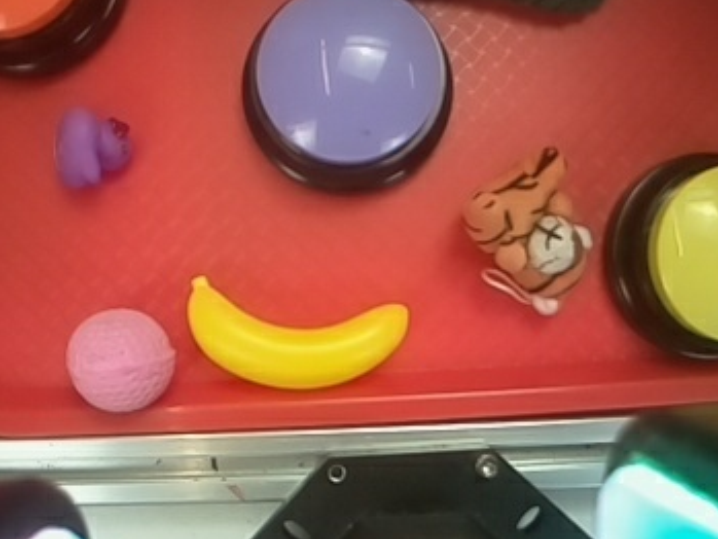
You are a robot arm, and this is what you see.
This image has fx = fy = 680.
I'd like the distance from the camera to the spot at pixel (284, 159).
10.9 in

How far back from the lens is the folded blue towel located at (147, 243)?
I can't see the folded blue towel here.

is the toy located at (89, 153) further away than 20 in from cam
no

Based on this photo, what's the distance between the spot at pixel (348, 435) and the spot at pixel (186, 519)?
3.0 in

